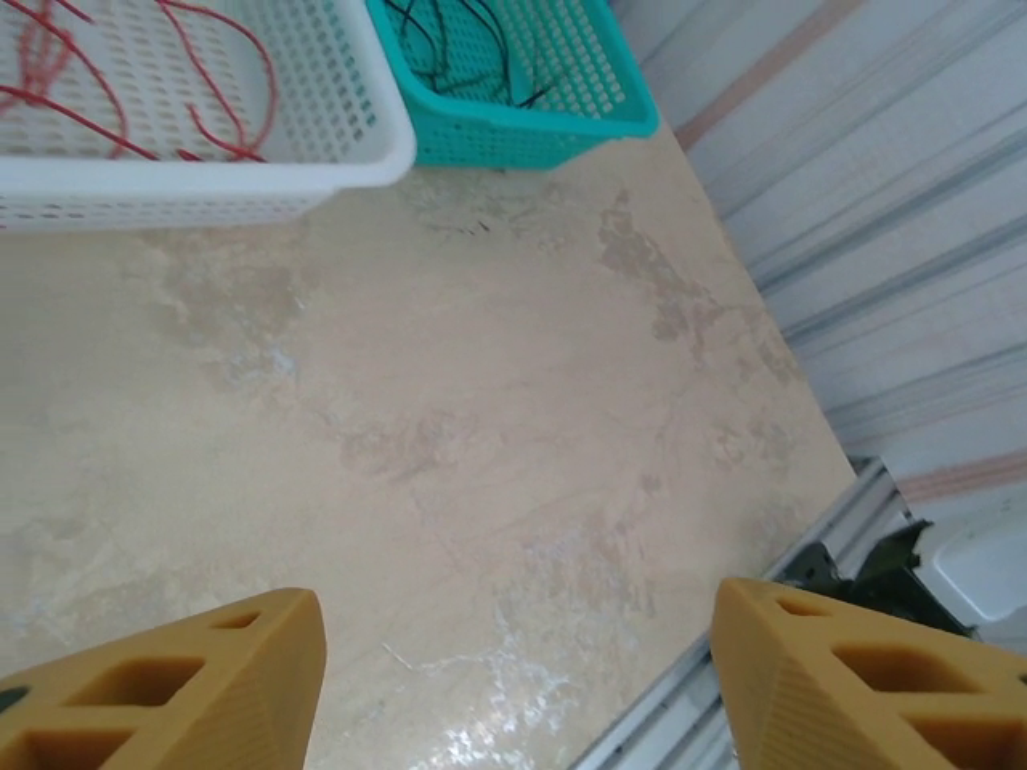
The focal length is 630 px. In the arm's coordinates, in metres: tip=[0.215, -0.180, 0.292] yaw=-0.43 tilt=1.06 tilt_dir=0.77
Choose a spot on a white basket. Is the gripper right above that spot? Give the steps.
White basket: pixel (344, 135)
Going straight down, the gripper lands at: (195, 677)
Offset right in the picture ~ 0.005 m
Offset up in the picture ~ 0.301 m
Picture right, in the arm's axes = (cos(yaw), sin(yaw)) = (cos(-0.43), sin(-0.43)) = (0.909, -0.417)
Picture up, in the arm's axes = (-sin(yaw), cos(yaw)) = (0.417, 0.909)
Move = offset right * picture right + offset up * picture up = 0.005 * (0.909, -0.417) + 0.301 * (0.417, 0.909) = (0.130, 0.272) m
Target = tip + move = (0.215, -0.180) + (0.130, 0.272) = (0.345, 0.092) m
Length of the move = sqrt(0.130**2 + 0.272**2) = 0.301 m
Lined up (within 0.02 m)? 0.301 >= 0.02, so no
